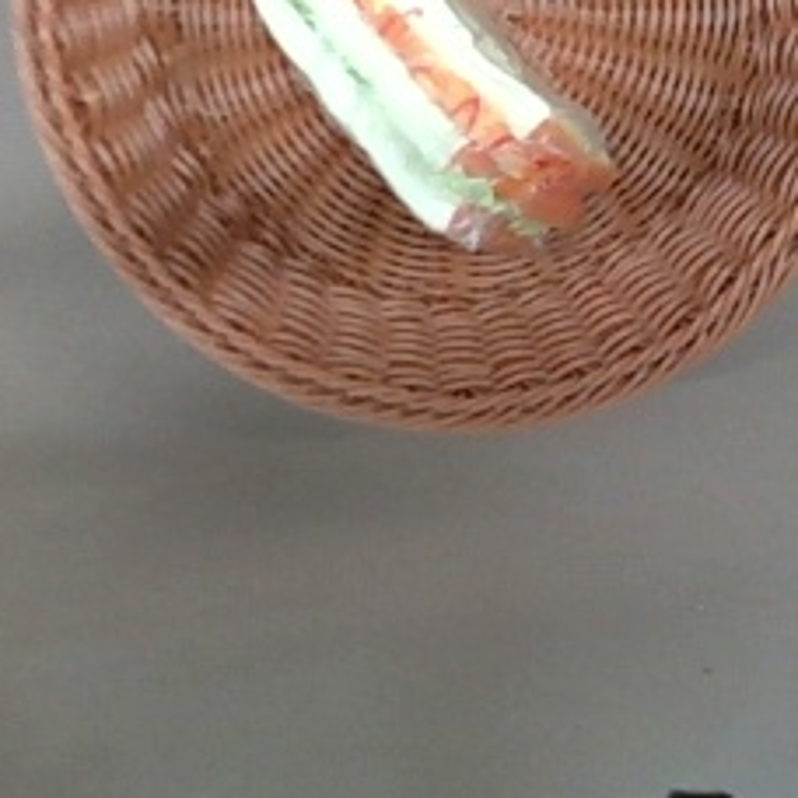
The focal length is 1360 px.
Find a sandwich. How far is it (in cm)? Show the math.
Position in the image: (421, 85)
Endpoints: (347, 131), (470, 11)
Size in pixels = √((470 − 347)² + (131 − 11)²) = 172 px
Physical size ≈ 5.1 cm
Depth = focal length × physical size ÷ size in pixels = 1360 × 5.1 ÷ 172 = 40.3 cm
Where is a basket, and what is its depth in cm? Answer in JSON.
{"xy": [127, 190], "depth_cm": 48.0}
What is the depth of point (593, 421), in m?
0.548
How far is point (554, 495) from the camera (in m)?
0.560
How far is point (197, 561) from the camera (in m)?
0.577
